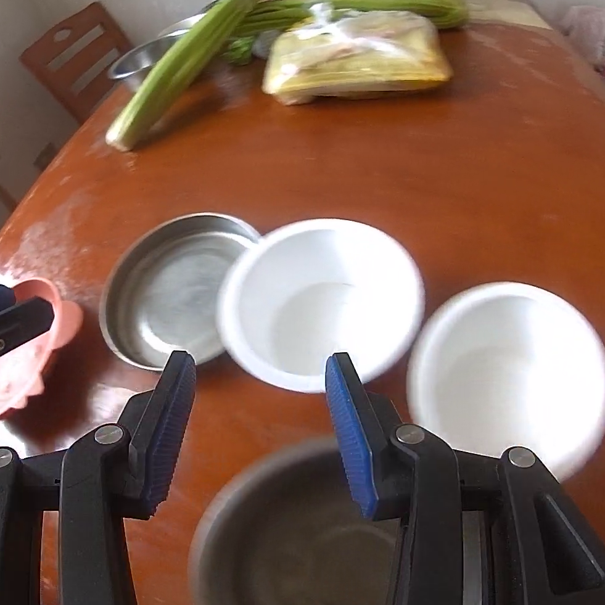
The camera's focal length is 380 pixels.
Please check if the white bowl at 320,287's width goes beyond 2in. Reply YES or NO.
YES
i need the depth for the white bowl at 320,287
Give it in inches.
10.1
